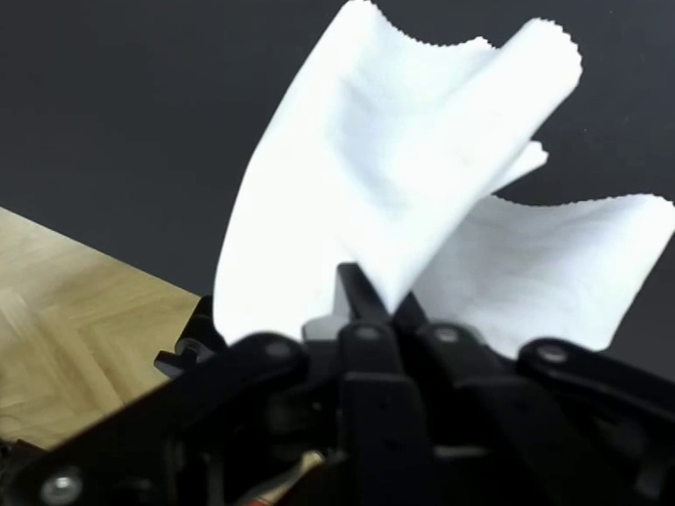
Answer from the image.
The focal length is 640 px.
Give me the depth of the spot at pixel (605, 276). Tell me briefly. About 21.4 centimetres from the camera.
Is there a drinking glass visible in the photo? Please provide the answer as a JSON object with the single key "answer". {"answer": "no"}
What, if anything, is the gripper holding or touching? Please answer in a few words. A white cloth
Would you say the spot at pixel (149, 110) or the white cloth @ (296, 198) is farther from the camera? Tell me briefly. That's the spot at pixel (149, 110).
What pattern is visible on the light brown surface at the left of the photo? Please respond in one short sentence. The surface has an angled wood-plank pattern resembling herringbone.
